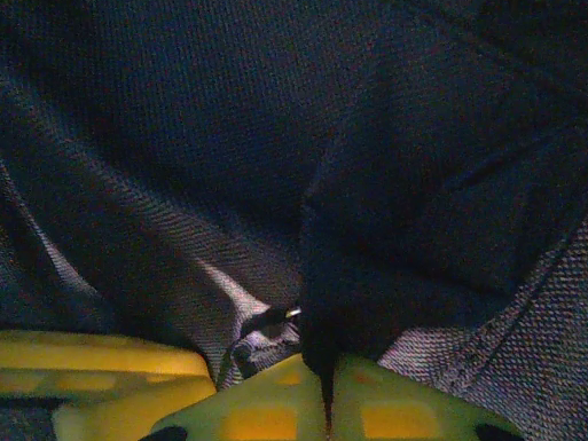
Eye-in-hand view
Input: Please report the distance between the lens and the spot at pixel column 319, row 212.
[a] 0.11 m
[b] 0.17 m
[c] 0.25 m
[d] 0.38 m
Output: [a] 0.11 m
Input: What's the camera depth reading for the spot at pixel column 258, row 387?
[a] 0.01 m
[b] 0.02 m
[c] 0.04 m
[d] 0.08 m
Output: [d] 0.08 m
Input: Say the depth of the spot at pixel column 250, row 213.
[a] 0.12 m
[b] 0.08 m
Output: [a] 0.12 m
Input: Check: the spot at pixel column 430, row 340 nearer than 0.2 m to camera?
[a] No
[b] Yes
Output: [b] Yes
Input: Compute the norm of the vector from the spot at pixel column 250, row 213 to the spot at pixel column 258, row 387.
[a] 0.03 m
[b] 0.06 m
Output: [b] 0.06 m
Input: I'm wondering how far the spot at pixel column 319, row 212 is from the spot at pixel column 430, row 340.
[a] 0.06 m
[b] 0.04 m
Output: [b] 0.04 m
